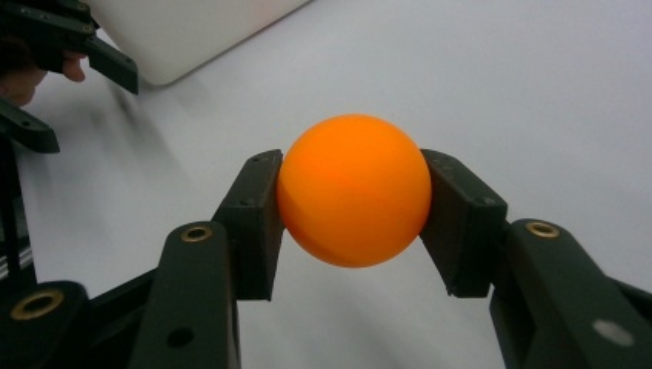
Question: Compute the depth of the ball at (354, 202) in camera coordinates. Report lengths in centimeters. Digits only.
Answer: 8.0

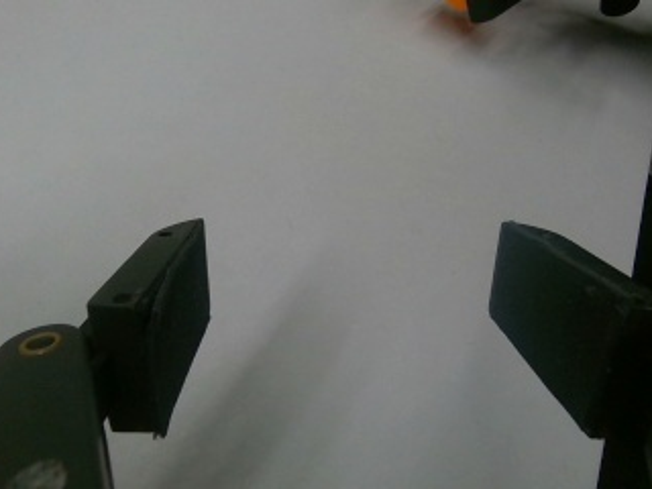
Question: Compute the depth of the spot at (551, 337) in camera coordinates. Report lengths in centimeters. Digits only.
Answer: 8.8

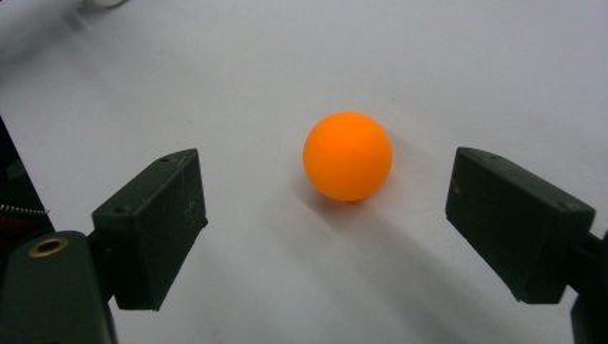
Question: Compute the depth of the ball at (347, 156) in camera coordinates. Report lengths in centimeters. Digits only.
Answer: 12.7

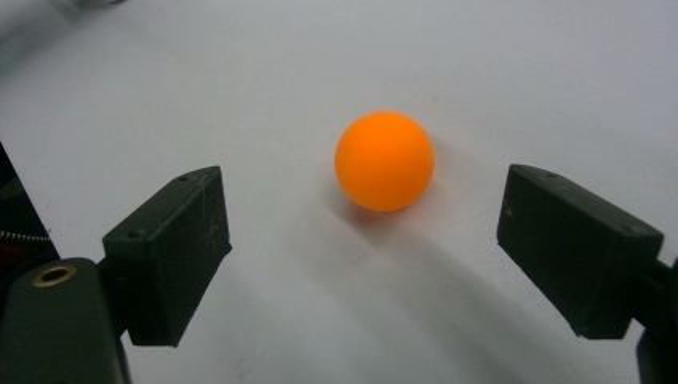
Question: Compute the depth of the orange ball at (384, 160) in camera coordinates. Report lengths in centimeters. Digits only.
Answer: 12.7

